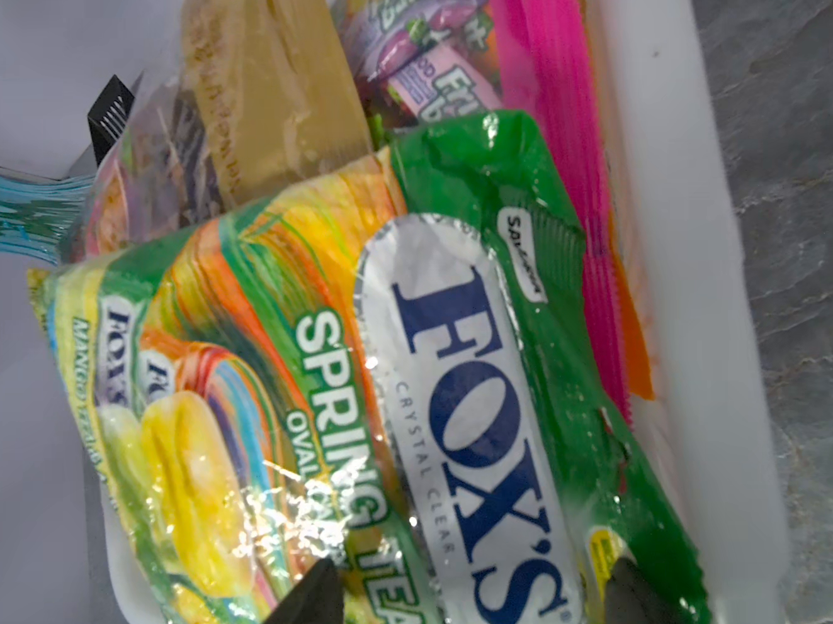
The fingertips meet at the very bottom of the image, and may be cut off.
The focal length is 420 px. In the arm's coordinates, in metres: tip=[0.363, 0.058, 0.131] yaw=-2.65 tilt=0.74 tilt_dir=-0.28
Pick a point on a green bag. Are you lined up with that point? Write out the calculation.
Green bag: pixel (319, 370)
Where the gripper would land if it went straight down: (470, 587)
Offset right in the image ≈ -0.028 m
Offset up in the image ≈ 0.046 m
Image right, in the arm's axes = (cos(yaw), sin(yaw)) = (cos(-2.65), sin(-2.65)) = (-0.882, -0.472)
Image up, in the arm's axes = (-sin(yaw), cos(yaw)) = (0.472, -0.882)
Move = offset right * image right + offset up * image up = -0.028 * (-0.882, -0.472) + 0.046 * (0.472, -0.882) = (0.046, -0.027) m
New position = tip + move = (0.363, 0.058) + (0.046, -0.027) = (0.409, 0.031) m
Distance to move = sqrt(0.046^2 + (-0.027)^2) = 0.053 m
Lined up (within 0.02 m)? 0.053 >= 0.02, so no
